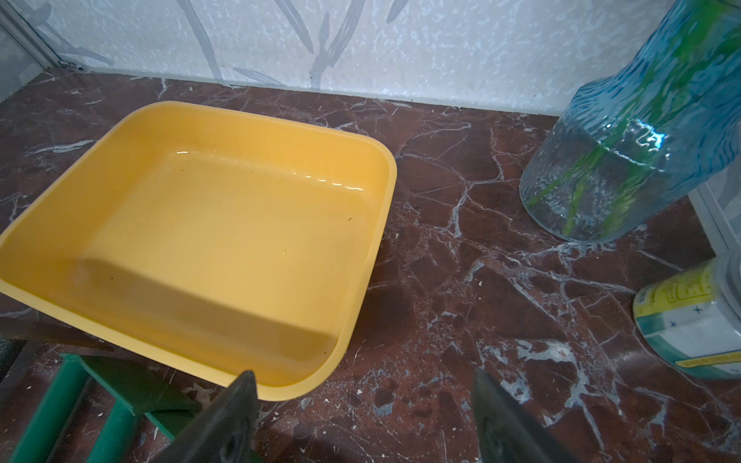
jaw tips to the shallow yellow plastic storage box at [197, 245] forward along the gripper's axis - 211 mm
sideways alignment to the shallow yellow plastic storage box at [197, 245] - left: 202 mm
